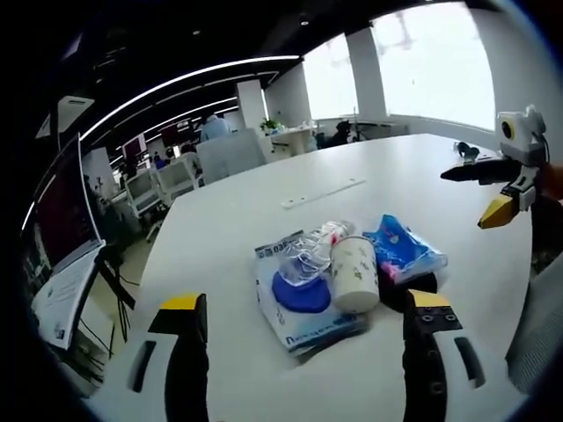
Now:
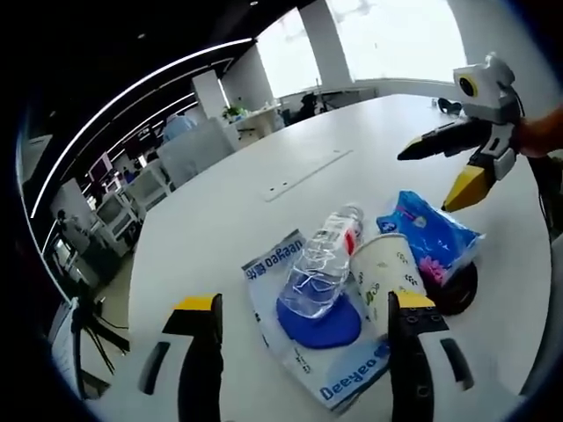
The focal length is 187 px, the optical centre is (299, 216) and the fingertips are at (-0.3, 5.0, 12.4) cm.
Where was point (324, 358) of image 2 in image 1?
[296, 317]
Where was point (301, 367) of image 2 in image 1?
[277, 319]
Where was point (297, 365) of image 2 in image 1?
[276, 317]
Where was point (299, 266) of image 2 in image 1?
[295, 251]
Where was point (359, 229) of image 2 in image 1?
[345, 234]
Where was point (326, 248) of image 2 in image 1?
[317, 241]
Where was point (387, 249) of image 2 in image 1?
[353, 244]
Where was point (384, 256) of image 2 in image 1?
[350, 248]
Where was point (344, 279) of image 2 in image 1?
[325, 267]
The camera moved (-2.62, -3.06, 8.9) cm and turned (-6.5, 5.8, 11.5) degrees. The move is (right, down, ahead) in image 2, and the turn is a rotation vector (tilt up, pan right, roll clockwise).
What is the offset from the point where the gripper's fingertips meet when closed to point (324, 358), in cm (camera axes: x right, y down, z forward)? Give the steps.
In image 1: (296, 317)
Lens distortion: too large to triangulate
Depth by eye ~ 14.2 cm
Right of the camera ~ 2.4 cm
Down from the camera ~ 13.8 cm
From the fingertips = (right, down, depth) - fingertips = (2.4, 13.8, 14.2) - (-0.3, 5.0, 12.4) = (2.7, 8.8, 1.8) cm
Would closing now pinch that exact spot? no
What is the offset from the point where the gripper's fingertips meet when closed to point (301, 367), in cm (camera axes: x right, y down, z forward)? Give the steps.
In image 1: (277, 319)
Lens distortion: too large to triangulate
Depth by eye ~ 13.6 cm
Right of the camera ~ 0.2 cm
Down from the camera ~ 14.6 cm
From the fingertips = (right, down, depth) - fingertips = (0.2, 14.6, 13.6) - (-0.3, 5.0, 12.4) = (0.5, 9.6, 1.2) cm
Would closing now pinch that exact spot? no
